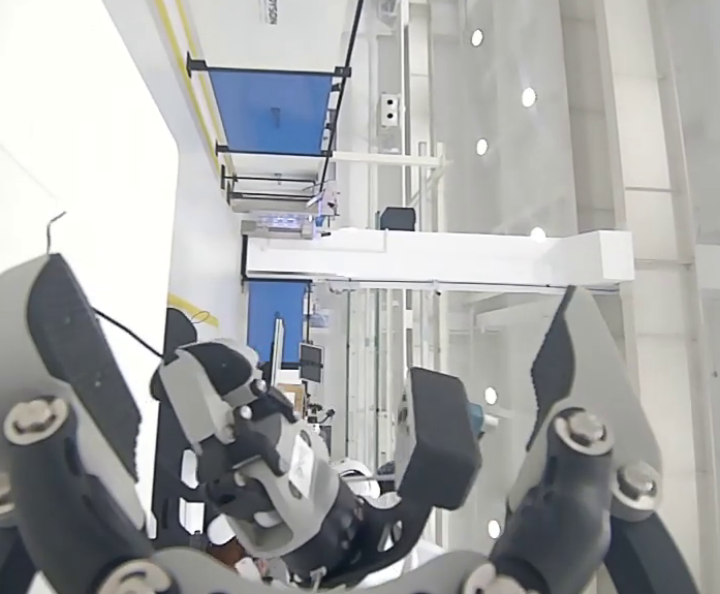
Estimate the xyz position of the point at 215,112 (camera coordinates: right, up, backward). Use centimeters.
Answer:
(-113.2, 145.9, -372.8)

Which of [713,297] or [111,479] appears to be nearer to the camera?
[111,479]

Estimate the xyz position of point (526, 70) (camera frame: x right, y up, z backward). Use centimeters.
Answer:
(176.5, 240.5, -522.2)

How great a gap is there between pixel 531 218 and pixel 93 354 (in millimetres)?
5535

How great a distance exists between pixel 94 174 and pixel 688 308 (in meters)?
4.89

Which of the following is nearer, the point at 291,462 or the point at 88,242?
the point at 291,462

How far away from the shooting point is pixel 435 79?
18.886ft

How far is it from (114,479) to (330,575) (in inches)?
9.79

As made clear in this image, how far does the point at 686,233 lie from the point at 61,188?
16.198ft

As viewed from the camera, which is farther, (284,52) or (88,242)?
(284,52)

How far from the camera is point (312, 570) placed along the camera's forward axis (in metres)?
0.28

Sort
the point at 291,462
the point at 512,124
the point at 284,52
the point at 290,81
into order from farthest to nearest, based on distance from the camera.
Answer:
the point at 512,124
the point at 290,81
the point at 284,52
the point at 291,462

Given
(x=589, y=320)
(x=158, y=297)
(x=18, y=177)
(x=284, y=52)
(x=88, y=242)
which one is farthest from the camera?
(x=284, y=52)

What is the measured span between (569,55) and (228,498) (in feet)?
18.83

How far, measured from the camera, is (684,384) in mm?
4221

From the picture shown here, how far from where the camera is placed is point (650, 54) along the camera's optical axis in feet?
14.57

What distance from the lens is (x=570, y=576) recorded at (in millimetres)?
68

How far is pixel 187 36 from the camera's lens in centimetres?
287.4

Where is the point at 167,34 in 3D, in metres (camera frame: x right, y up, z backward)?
(-1.138, 1.563, -2.747)

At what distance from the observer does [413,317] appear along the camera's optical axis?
6.08 m

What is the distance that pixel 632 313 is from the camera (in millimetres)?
4200

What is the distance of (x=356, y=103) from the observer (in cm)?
551.7

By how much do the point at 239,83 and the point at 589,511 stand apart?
3.69 meters
